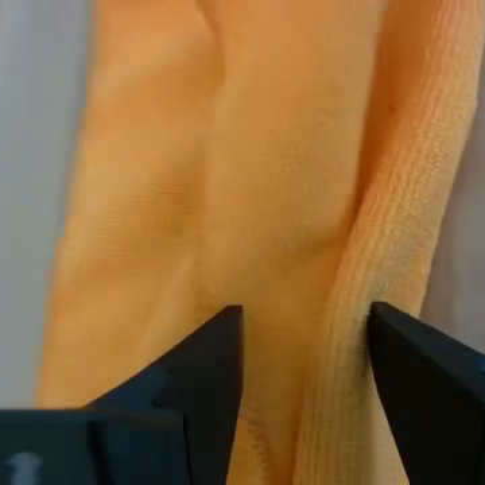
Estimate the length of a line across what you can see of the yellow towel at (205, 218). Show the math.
True size ≈ 11.2 cm
Edge pixels: (72, 198), (432, 252)
Apparent size = √((432 - 72)² + (252 - 198)²) = 364 px
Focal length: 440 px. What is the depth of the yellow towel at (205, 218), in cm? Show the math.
Depth = focal length × true size / apparent size = 440 × 11.2 / 364 = 13.5 cm
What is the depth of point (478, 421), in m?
0.060
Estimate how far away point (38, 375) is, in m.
0.144
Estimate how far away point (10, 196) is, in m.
0.160
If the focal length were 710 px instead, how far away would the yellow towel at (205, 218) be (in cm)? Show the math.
Depth = focal length × true size / apparent size = 710 × 11.2 / 364 = 21.8 cm
